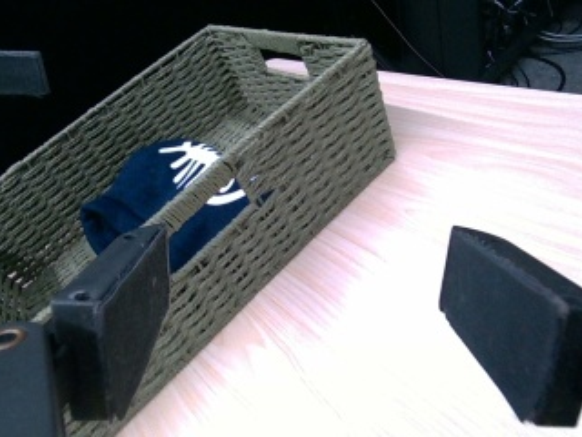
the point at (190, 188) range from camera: 260 mm
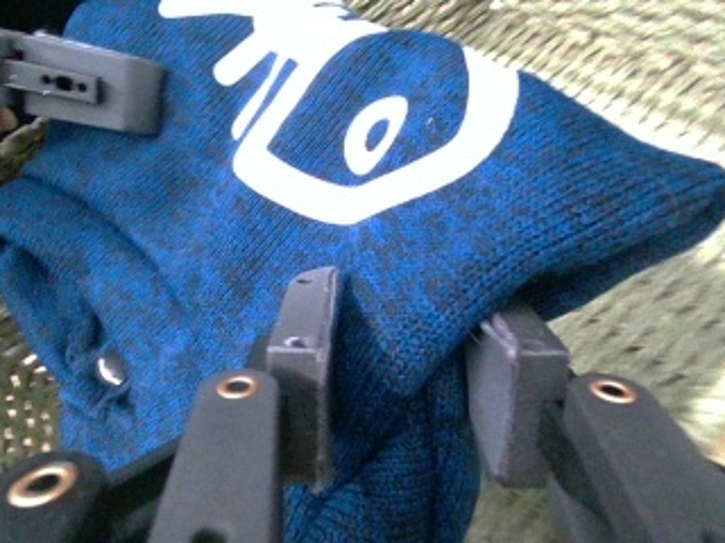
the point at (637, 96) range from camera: 262 mm
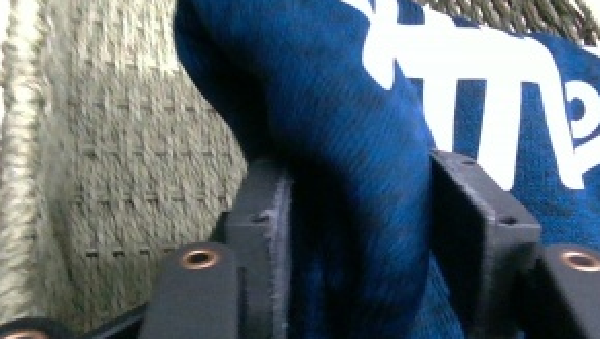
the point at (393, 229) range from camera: 84 mm
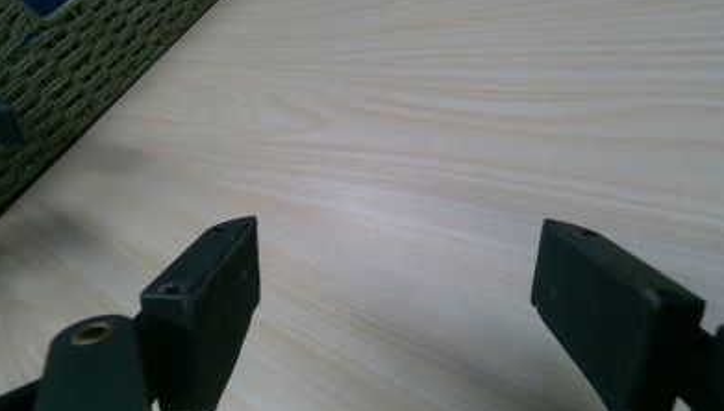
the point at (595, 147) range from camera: 151 mm
